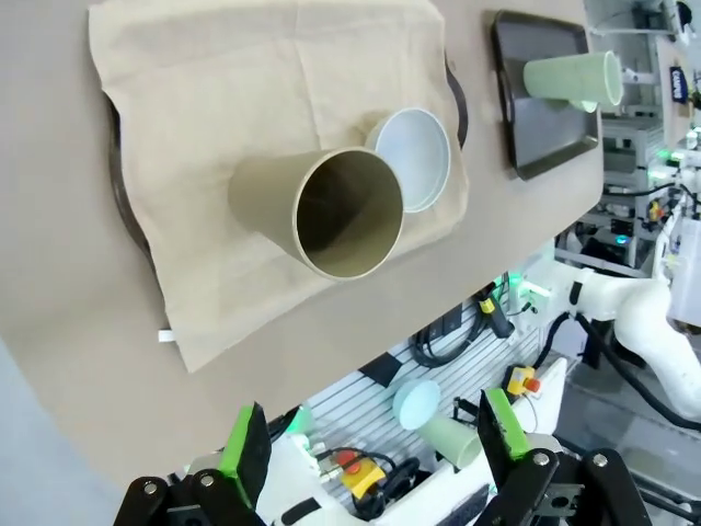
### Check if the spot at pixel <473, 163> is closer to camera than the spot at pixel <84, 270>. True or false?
False.

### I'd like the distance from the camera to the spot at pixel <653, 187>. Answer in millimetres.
1730

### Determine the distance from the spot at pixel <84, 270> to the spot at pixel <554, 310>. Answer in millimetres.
990

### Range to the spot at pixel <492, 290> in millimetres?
843

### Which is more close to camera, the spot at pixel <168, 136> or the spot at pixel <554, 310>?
spot at pixel <168, 136>

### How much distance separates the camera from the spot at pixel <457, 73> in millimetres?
498

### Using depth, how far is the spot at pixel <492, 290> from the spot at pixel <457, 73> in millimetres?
500

